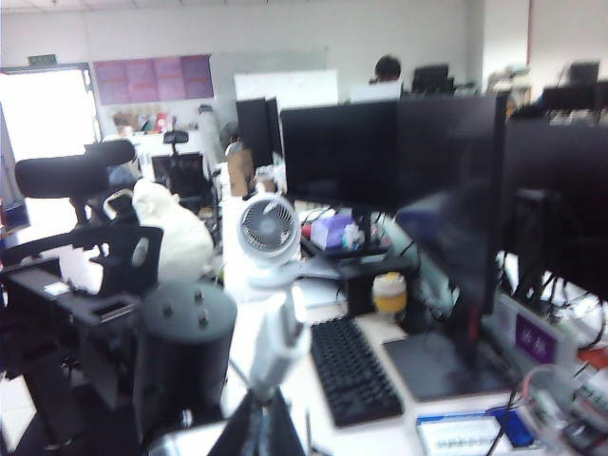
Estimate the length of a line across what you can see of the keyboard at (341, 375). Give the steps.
Real size: about 14.0 cm
Edges: (320, 383), (379, 362)
Size in the image = sqrt((379 - 320)^2 + (383 - 362)^2) = 63 px
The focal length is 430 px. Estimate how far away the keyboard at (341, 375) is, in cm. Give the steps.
Distance from the camera = focal length * real size / size in the image = 430 * 14.0 / 63 = 95.6 cm
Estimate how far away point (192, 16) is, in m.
4.896
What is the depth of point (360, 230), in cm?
146.7
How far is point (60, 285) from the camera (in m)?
0.427
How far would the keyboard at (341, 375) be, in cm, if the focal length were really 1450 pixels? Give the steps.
Distance from the camera = focal length * real size / size in the image = 1450 * 14.0 / 63 = 322.2 cm
